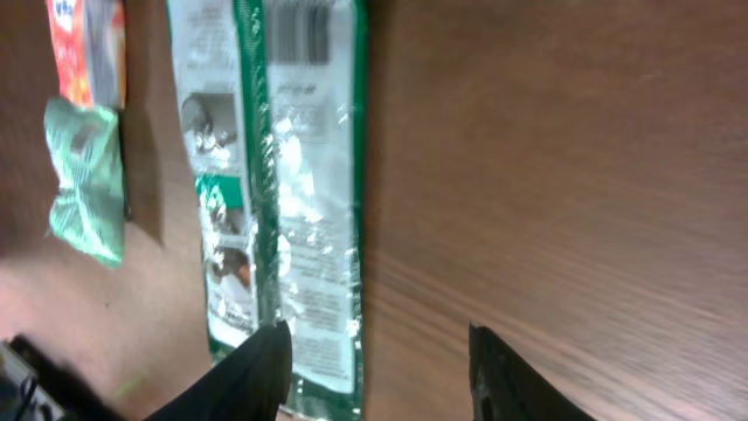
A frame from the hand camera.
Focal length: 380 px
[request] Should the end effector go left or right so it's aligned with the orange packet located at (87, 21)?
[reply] left
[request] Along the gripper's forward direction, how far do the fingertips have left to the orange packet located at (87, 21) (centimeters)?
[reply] 20
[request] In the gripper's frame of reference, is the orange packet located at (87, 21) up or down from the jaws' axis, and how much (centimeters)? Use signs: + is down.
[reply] -8
